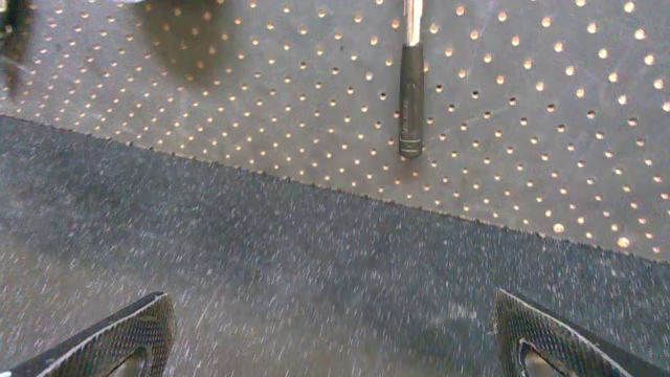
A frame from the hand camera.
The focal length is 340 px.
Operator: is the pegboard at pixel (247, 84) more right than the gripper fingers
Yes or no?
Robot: no
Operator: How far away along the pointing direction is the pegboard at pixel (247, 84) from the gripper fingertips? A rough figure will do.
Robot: Around 9 in forward.
